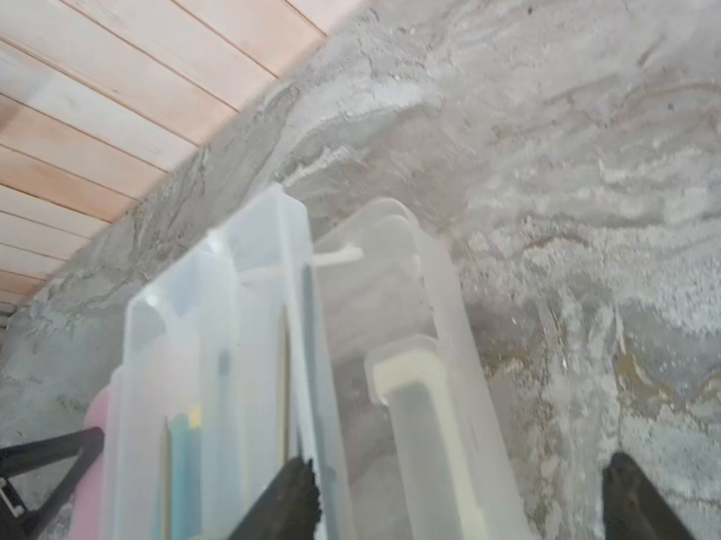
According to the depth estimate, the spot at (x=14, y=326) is 860 mm from the camera.
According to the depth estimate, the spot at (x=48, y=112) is 612 mm from the camera.
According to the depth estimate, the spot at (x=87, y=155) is 668 mm from the camera.
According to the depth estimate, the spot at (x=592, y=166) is 275 mm from the camera.
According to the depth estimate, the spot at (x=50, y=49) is 545 mm from the camera.
